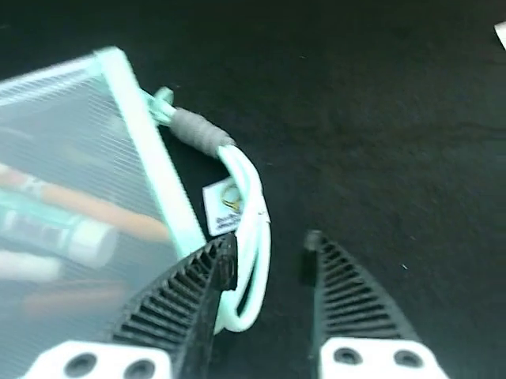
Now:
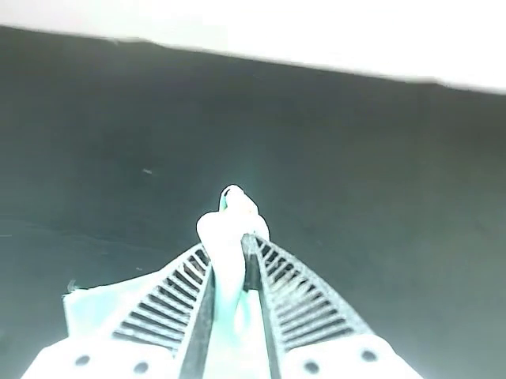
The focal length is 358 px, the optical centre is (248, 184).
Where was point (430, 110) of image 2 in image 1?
out of view
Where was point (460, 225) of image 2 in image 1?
[372, 36]
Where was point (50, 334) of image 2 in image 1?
out of view
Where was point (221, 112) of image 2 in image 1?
out of view
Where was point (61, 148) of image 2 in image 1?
out of view
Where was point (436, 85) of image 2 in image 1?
out of view
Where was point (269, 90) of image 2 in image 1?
out of view
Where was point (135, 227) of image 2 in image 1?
out of view
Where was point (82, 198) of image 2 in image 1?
out of view
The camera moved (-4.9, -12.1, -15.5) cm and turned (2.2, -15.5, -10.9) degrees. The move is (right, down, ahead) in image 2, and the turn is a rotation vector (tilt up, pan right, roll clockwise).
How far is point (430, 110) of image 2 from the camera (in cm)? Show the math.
Same point in image 1: out of view, so can't triangulate
Estimated depth ~ 47.9 cm
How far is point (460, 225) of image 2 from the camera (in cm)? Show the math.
Same point in image 1: (372, 36)
Lens distortion: small
Corrected for the turn = (372, 36) rotated by (-2.2, 15.5, 10.9) degrees = (522, 70)
Disparity in y = 70 - 225 = -155 px
Pixels from centre = 70 - 184 = -114 px
Depth = (focal length * move down - pixels from centre * move ahead) / disparity = (358 * (-12.1) - (-114) * (-15.5)) / (-155) = (-4331.8 - 1767) / (-155) = -6098.8 / (-155) = 39.3 cm
